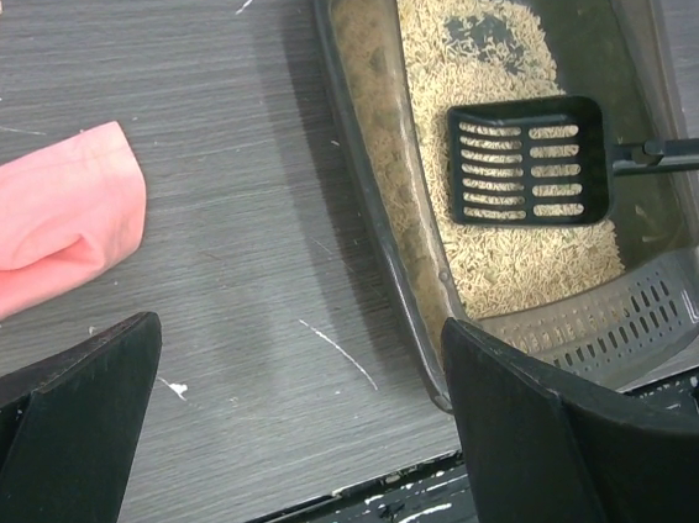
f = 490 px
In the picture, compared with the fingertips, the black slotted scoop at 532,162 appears higher.
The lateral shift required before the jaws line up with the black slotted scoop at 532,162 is 17.9 centimetres right.
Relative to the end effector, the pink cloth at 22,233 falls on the left.
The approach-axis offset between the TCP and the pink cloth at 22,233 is 11.6 centimetres.
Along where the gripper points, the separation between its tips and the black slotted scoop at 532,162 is 22.4 centimetres.
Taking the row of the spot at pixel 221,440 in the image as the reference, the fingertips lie above it.
